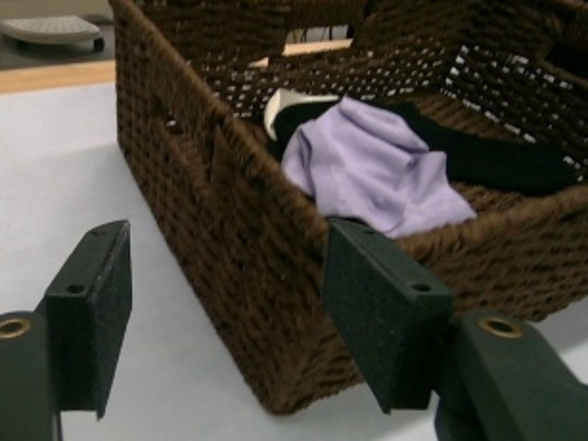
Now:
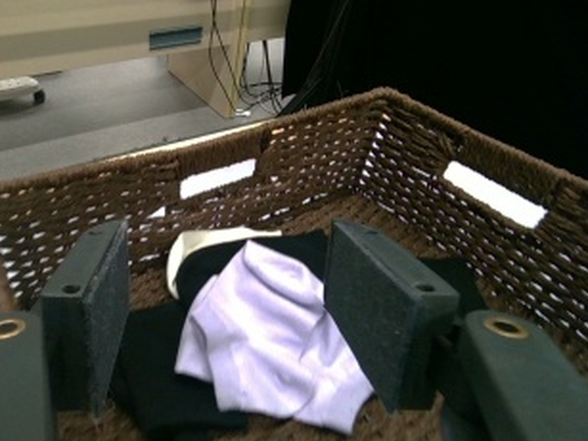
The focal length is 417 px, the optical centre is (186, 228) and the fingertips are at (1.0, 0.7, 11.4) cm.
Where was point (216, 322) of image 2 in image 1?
[321, 140]
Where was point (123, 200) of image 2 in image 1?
[236, 38]
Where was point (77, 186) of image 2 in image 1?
[201, 10]
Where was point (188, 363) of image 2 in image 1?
[291, 175]
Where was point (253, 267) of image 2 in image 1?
[350, 113]
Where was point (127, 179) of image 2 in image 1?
[243, 15]
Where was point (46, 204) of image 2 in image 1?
[173, 22]
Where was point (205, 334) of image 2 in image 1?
[311, 146]
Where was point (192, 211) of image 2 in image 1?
[292, 68]
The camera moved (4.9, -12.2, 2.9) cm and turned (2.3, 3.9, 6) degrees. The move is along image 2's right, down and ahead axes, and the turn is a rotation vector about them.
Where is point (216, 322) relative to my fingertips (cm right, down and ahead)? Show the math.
Match in image 1: (321, 140)
Lens distortion: small
With the camera's turn undone = (321, 140) rotated by (-2.3, -3.9, -6) degrees = (281, 147)
Shift in y = 147 - 322 = -175 px
Pixels from centre = 147 - 228 = -81 px
Depth = (focal length * move down - pixels from centre * move ahead) / shift = (417 * (-12.2) - (-81) * 2.9) / (-175) = (-5087.4 - (-234.9)) / (-175) = -4852.5 / (-175) = 27.7 cm
Right of the camera = (x - centre x) * depth / focal length = (216 - 186) * 27.7 / 417 = 2.0 cm
Down from the camera = (y - centre y) * depth / focal length = (322 - 228) * 27.7 / 417 = 6.2 cm
Offset = (right, down, depth) - fingertips = (2.0, 6.2, 27.7) - (1.0, 0.7, 11.4) = (1.0, 5.5, 16.3) cm
Between the fingers? no
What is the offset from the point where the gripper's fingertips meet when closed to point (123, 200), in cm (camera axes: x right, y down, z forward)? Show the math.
Match in image 1: (236, 38)
Lens distortion: small
With the camera's turn undone = (236, 38) rotated by (-2.3, -3.9, -6) degrees = (188, 56)
Shift in y = 56 - 200 = -144 px
Pixels from centre = 56 - 228 = -172 px
Depth = (focal length * move down - pixels from centre * move ahead) / shift = (417 * (-12.2) - (-172) * 2.9) / (-144) = (-5087.4 - (-498.8)) / (-144) = -4588.6 / (-144) = 31.9 cm
Right of the camera = (x - centre x) * depth / focal length = (123 - 186) * 31.9 / 417 = -4.8 cm
Down from the camera = (y - centre y) * depth / focal length = (200 - 228) * 31.9 / 417 = -2.1 cm
Offset = (right, down, depth) - fingertips = (-4.8, -2.1, 31.9) - (1.0, 0.7, 11.4) = (-5.8, -2.8, 20.5) cm
Between the fingers? no
